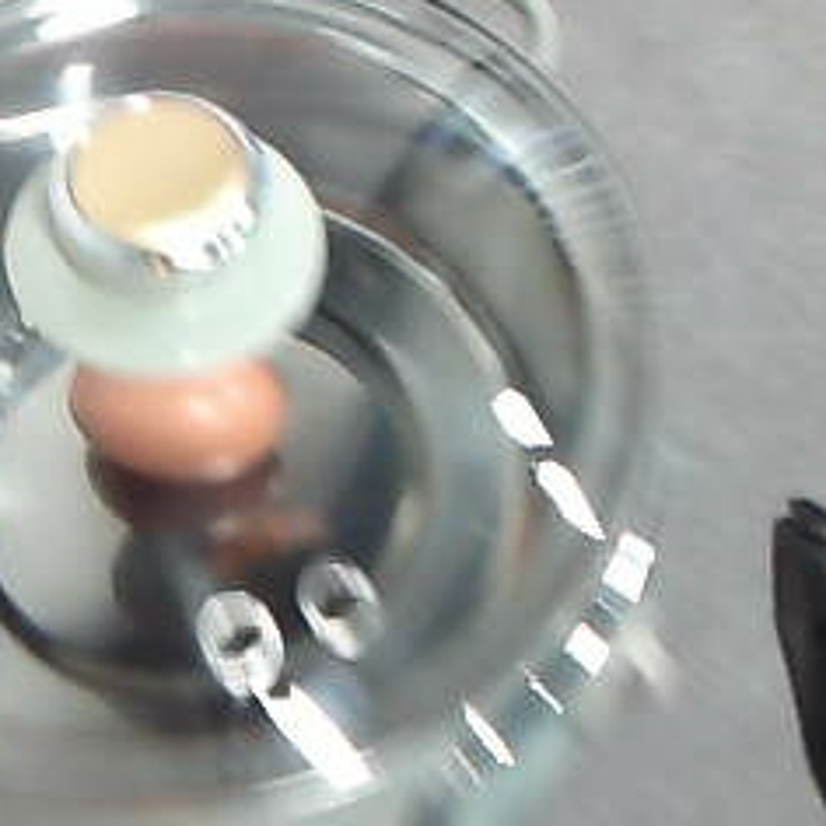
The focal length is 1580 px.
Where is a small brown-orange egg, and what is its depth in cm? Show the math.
Pixel: (197, 428)
Edges: (82, 428), (285, 419)
Span in pixels = √((285 − 82)² + (428 − 419)²) = 203 px
True span ≈ 5.4 cm
Distance from the camera = focal length × true span ÷ span in pixels = 1580 × 5.4 ÷ 203 = 42.0 cm
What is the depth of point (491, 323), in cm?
48.2
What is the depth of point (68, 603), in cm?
46.6
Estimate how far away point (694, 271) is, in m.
0.562
